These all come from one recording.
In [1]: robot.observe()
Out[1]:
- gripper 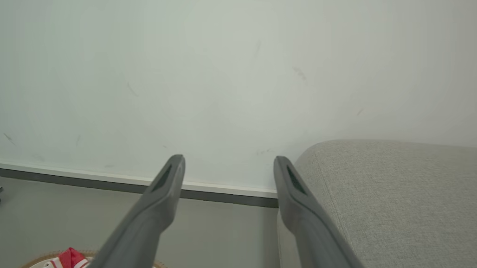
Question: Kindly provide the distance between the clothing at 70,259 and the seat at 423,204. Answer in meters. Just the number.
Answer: 0.576

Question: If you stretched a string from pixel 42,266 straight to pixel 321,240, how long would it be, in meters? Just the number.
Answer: 0.554

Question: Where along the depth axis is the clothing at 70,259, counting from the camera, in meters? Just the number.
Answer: 0.387

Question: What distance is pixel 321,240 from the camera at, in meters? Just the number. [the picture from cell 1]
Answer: 0.064

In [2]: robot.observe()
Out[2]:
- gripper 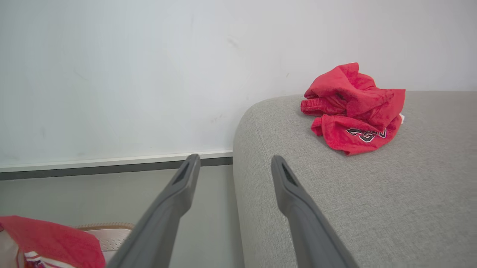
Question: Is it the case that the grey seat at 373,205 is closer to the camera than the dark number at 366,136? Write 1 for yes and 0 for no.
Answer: 1

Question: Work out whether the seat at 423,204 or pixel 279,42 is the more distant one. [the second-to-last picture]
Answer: pixel 279,42

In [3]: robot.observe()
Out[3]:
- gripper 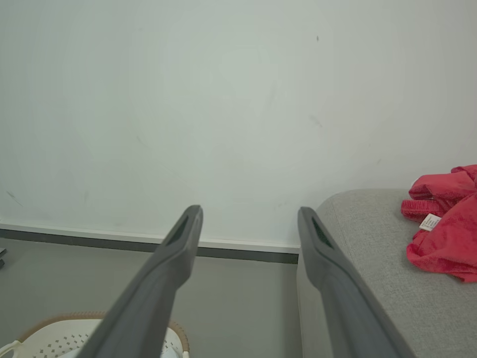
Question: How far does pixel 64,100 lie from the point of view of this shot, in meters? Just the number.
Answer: 0.614

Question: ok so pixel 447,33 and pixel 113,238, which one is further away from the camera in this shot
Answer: pixel 113,238

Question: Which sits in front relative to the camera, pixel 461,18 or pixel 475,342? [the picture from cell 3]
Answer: pixel 475,342

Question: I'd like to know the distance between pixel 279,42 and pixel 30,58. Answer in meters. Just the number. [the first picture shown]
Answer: 0.647

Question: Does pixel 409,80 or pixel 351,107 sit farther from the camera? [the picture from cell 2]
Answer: pixel 409,80

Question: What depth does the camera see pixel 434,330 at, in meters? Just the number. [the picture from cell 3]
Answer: 0.194

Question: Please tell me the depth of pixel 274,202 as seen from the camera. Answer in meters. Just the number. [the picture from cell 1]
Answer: 0.722

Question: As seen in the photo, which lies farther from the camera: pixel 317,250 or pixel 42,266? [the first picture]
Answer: pixel 42,266

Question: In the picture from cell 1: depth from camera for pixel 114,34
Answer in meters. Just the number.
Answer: 0.534

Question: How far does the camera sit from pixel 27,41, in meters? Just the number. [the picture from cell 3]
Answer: 0.567

